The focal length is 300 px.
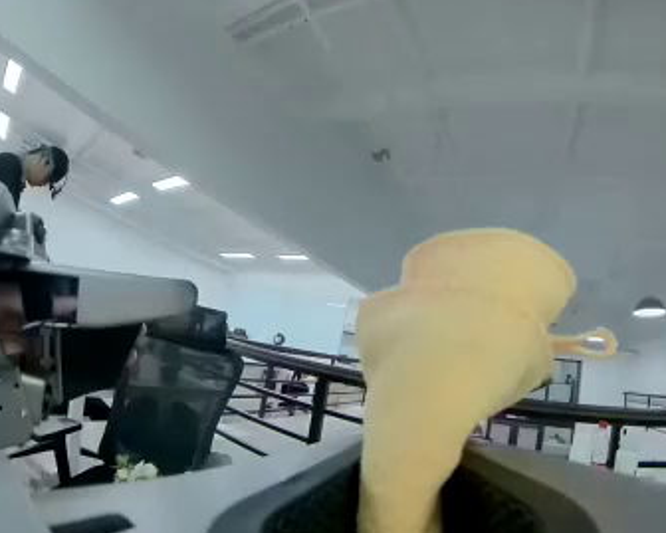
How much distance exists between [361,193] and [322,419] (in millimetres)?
3208

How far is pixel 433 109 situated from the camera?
107.64 inches

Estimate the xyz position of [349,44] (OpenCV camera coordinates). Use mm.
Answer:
(56, -1930, 2314)

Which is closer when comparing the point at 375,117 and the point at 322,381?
the point at 322,381

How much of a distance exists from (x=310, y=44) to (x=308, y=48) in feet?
0.164

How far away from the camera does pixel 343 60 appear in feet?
8.154

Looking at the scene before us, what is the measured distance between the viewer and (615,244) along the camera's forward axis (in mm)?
3407

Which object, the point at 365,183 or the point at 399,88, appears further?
the point at 365,183

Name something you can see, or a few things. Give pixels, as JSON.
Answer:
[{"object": "cloth", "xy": [443, 419]}]

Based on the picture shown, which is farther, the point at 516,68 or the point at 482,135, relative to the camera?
the point at 482,135

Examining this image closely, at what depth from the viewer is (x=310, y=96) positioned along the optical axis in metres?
3.015

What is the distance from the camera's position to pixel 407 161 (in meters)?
3.615

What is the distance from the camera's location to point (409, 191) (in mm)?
4213

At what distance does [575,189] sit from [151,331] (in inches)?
168.33

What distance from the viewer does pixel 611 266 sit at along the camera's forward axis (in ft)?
12.739

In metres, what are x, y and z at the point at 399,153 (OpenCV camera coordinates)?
(0.775, -1.412, 3.527)

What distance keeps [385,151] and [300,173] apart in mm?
1106

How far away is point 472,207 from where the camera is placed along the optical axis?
404.1 centimetres
